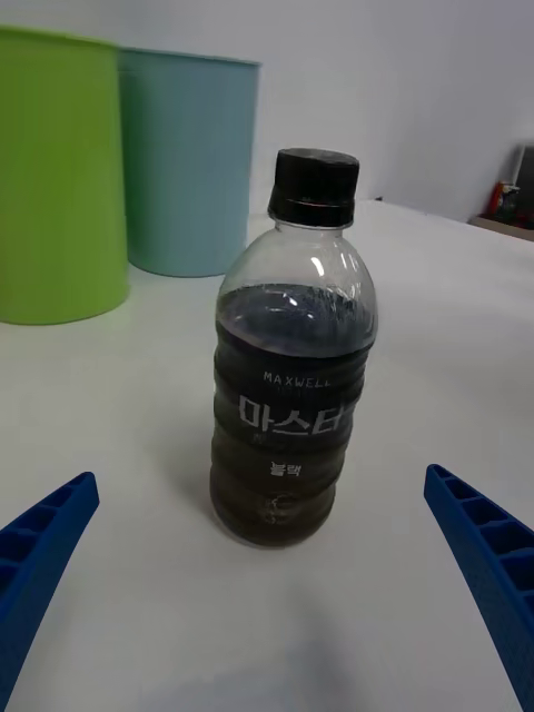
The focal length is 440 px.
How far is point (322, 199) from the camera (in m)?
0.146
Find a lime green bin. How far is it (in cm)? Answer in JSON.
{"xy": [57, 179], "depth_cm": 34.3}
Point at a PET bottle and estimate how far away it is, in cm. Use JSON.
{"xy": [292, 367], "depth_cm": 16.4}
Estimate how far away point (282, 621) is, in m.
0.192
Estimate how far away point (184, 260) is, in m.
0.502
